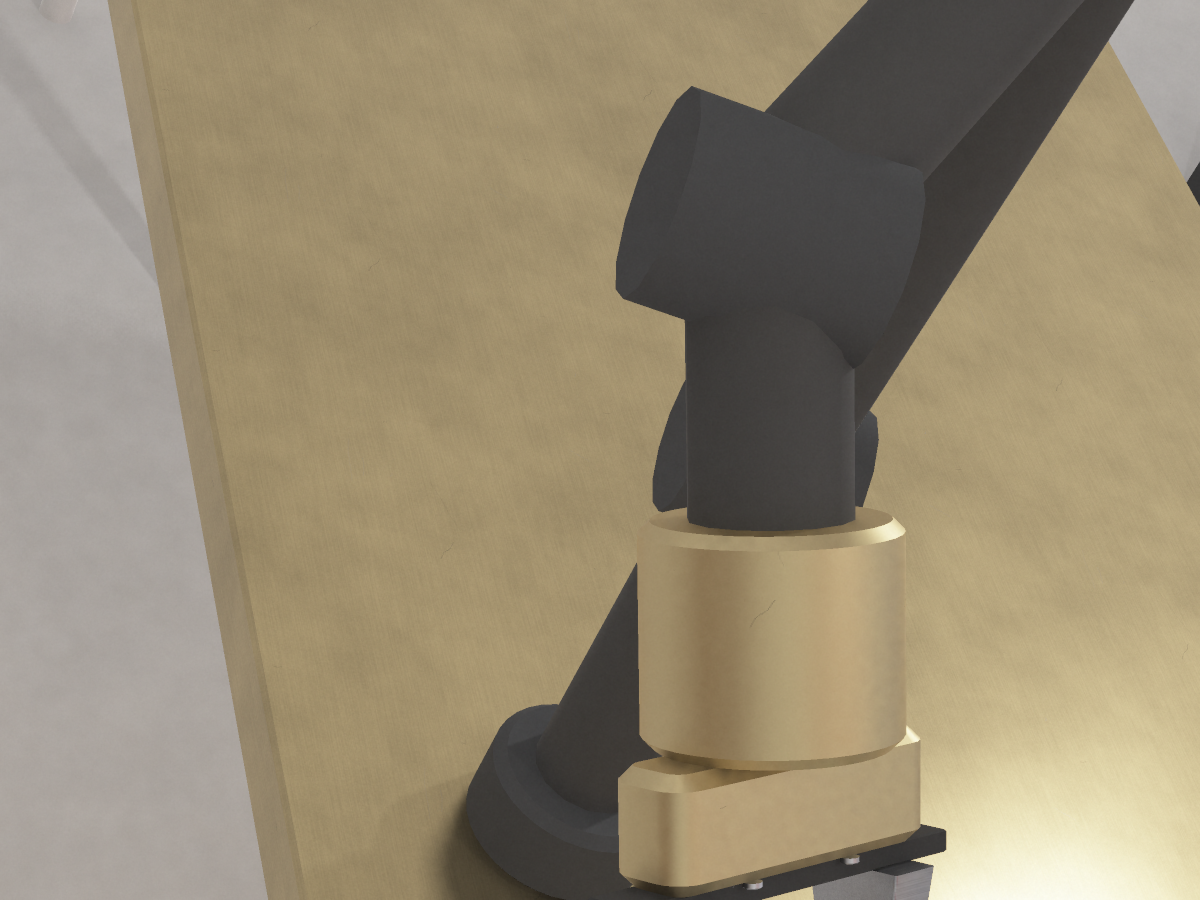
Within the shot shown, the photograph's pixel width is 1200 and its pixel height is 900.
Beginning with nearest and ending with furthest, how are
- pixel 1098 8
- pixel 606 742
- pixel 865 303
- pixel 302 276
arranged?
pixel 865 303 → pixel 1098 8 → pixel 606 742 → pixel 302 276

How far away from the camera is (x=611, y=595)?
4.158ft

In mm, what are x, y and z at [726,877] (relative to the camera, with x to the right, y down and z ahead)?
(30, 102, 752)

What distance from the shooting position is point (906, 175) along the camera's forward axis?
0.755 metres

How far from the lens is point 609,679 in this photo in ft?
3.562

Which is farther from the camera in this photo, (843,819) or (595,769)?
(595,769)

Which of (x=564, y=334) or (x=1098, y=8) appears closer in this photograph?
(x=1098, y=8)

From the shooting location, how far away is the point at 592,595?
4.143ft

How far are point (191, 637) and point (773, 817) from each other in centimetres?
145.8

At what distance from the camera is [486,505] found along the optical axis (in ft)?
4.196

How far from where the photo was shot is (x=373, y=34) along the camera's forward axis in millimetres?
1510

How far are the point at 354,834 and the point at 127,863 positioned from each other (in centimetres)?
92.8

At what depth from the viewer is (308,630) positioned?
1183mm

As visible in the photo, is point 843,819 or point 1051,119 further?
point 1051,119

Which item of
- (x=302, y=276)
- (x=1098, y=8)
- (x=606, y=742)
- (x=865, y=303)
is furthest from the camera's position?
(x=302, y=276)

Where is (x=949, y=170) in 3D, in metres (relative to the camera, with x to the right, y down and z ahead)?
(0.103, -0.082, 0.930)

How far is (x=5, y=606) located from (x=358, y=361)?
884 mm

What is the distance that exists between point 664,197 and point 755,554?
8.7cm

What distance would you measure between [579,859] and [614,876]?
0.061ft

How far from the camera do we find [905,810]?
0.794 m

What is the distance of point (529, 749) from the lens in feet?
3.702

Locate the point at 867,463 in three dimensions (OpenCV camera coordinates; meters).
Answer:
(0.087, 0.004, 1.024)

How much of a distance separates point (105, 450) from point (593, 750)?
124.8cm
